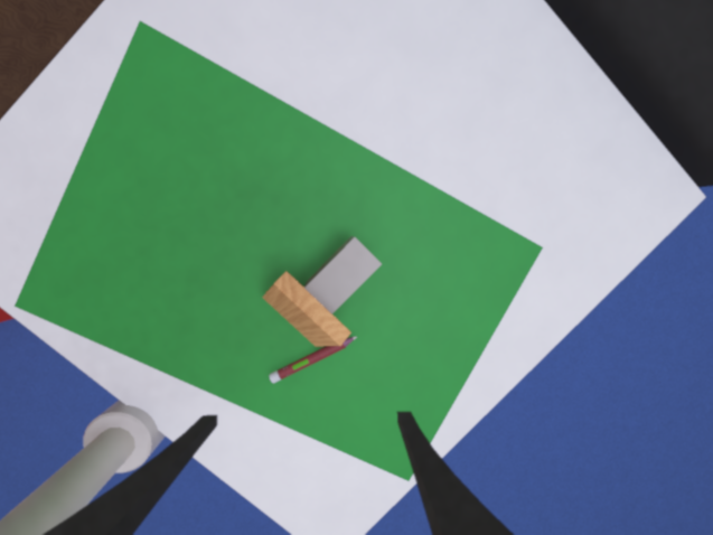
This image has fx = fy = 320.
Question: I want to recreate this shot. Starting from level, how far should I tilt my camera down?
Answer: around 82°

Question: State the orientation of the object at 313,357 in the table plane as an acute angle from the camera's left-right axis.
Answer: around 26°

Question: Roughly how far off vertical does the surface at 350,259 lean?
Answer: around 90°

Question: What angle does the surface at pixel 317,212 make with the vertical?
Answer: around 90°

